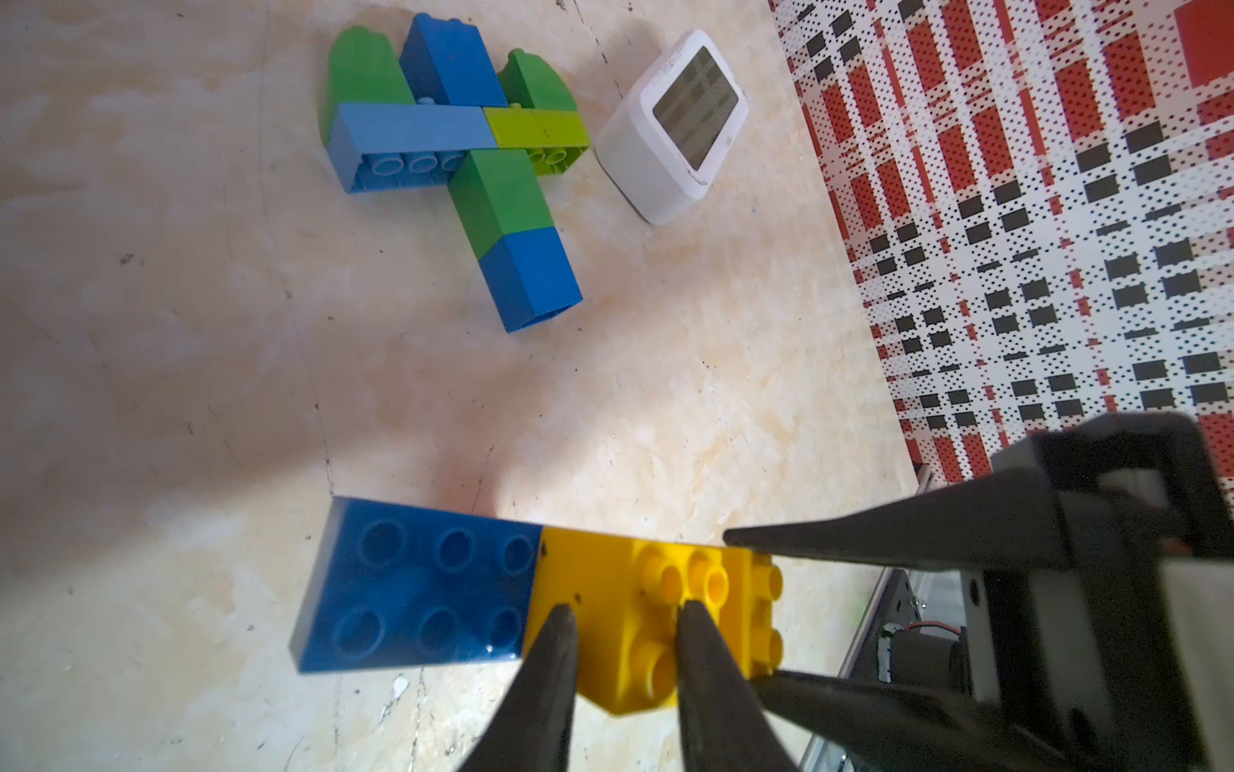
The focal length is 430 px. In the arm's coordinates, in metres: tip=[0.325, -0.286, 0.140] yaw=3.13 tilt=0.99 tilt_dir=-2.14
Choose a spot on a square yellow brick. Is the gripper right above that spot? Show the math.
Square yellow brick: at (586, 574)
Going straight down, the gripper lands at: (623, 627)
Error right in the picture ~ -0.005 m
Error up in the picture ~ 0.010 m
Picture right, in the arm's axes = (cos(yaw), sin(yaw)) = (cos(3.13), sin(3.13)) = (-1.000, 0.012)
Picture up, in the arm's axes = (-sin(yaw), cos(yaw)) = (-0.012, -1.000)
Move = error right * picture right + error up * picture up = -0.005 * (-1.000, 0.012) + 0.010 * (-0.012, -1.000) = (0.005, -0.010) m
Goal = tip + move = (0.325, -0.286) + (0.005, -0.010) = (0.330, -0.296) m
Distance to move = sqrt(0.005**2 + (-0.010)**2) = 0.011 m
Lined up (within 0.02 m)? 0.011 < 0.02, so yes
